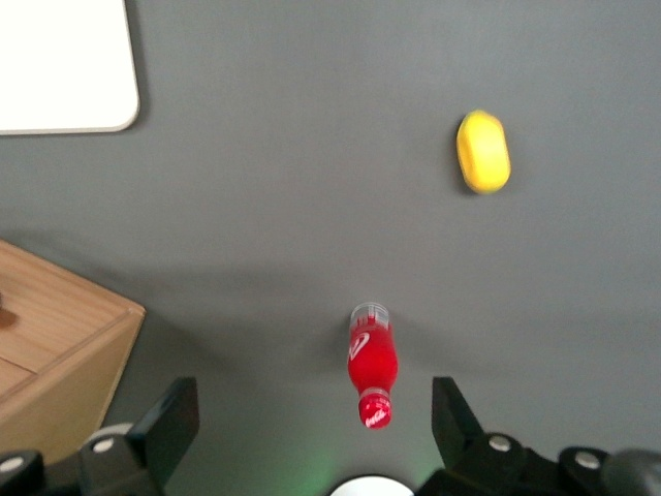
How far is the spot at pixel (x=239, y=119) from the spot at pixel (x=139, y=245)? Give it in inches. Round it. About 8 in
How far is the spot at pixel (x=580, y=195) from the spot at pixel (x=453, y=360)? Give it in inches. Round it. About 10 in
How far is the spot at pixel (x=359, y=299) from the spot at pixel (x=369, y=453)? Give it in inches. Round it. About 9 in
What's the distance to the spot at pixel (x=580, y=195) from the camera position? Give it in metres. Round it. About 0.47 m
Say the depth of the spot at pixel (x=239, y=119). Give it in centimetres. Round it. About 45 cm
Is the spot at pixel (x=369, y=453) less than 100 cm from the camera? Yep
